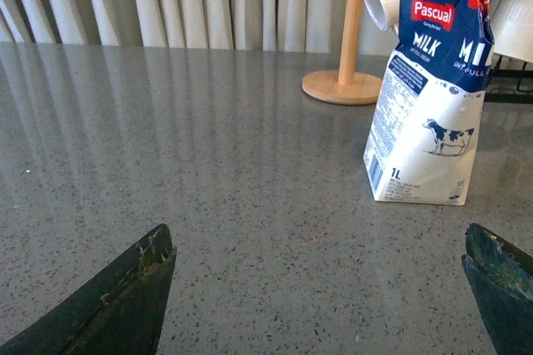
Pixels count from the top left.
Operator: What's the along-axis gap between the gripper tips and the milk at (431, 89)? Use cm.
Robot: Still 14.7cm.
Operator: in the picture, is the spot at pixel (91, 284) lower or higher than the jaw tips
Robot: The spot at pixel (91, 284) is lower in the picture.
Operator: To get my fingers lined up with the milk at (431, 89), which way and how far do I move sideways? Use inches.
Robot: Should be 3.6in to the right.
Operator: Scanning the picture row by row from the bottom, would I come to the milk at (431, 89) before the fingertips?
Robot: No.
